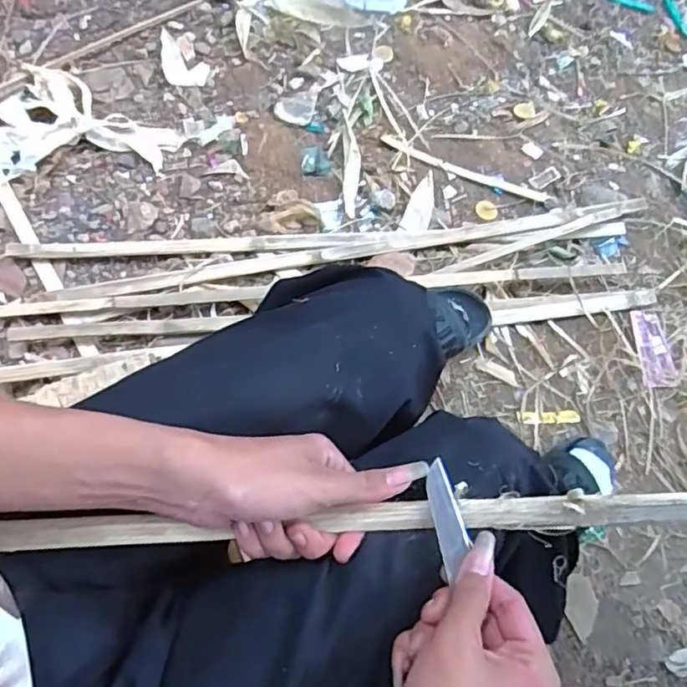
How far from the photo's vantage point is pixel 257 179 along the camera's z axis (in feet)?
3.307

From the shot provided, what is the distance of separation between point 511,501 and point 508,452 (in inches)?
1.28

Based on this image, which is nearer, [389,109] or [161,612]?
[161,612]

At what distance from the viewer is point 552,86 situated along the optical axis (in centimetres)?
110.0

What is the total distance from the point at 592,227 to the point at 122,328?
0.757 m

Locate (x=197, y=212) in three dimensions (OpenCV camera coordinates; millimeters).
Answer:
(-241, -216, 994)

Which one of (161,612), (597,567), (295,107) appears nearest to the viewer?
(161,612)

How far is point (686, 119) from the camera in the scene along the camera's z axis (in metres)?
1.083

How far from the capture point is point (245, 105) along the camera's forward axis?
1068mm

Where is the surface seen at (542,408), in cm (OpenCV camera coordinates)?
(29.8, 9.7, 90.0)

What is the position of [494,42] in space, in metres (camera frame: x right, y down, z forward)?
(0.282, -0.564, 1.128)

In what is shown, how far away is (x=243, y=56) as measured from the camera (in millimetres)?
1107

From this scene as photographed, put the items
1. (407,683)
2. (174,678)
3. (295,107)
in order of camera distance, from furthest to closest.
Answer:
(295,107) → (174,678) → (407,683)

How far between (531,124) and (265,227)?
0.510 m

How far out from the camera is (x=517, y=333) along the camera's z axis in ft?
3.060

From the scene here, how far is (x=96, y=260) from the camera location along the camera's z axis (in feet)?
3.100

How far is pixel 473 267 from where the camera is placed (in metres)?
0.928

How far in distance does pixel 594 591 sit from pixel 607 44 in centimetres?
97.0

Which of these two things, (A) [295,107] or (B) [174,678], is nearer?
(B) [174,678]

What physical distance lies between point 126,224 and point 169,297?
16.7cm

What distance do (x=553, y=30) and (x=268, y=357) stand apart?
3.470 feet

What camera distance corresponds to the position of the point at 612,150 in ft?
3.480

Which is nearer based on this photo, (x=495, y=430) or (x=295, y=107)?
(x=495, y=430)
